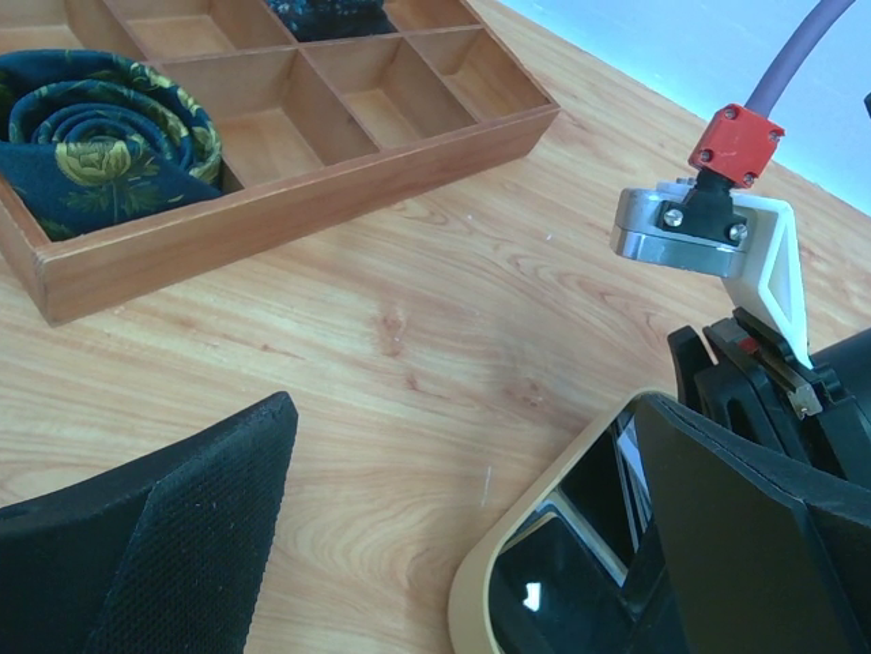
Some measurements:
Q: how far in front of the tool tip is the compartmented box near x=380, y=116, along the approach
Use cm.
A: 29.0 cm
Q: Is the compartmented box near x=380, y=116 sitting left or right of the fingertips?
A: left
